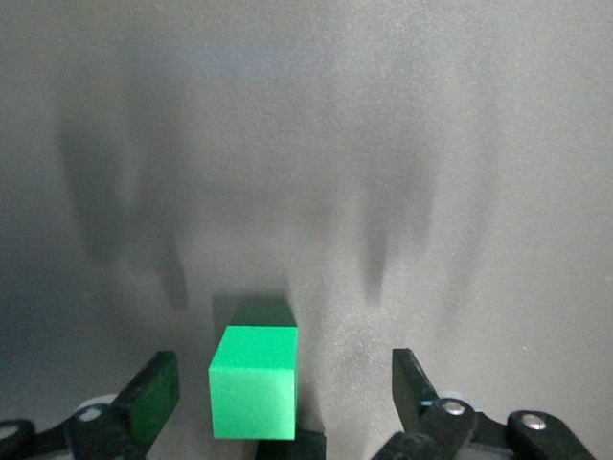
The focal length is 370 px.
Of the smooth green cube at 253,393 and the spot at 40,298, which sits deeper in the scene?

The spot at 40,298, by depth.

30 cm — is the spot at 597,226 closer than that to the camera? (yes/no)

Yes.

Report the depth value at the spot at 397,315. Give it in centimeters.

The spot at 397,315 sits about 18.0 cm away.

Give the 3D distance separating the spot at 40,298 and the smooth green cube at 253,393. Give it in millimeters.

Close to 117 mm.

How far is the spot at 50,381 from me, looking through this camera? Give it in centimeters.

Roughly 19.1 cm.

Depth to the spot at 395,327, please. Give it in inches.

Maybe 7.1 in.

